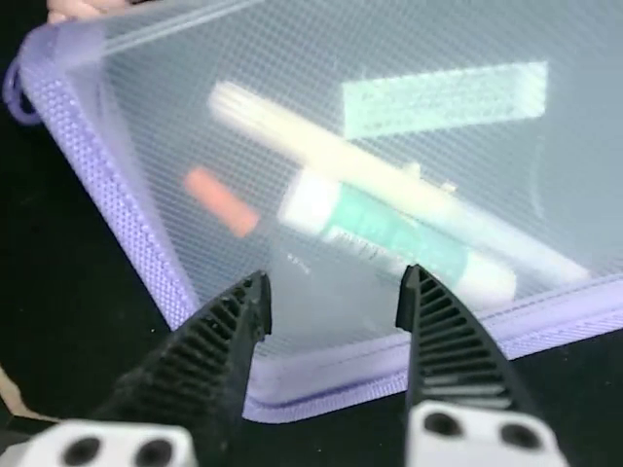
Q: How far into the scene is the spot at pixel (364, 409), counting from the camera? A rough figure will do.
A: 18 cm
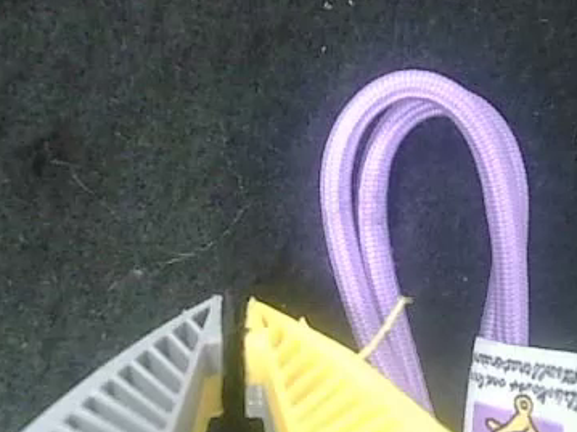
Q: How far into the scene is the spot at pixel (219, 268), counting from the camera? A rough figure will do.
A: 14 cm
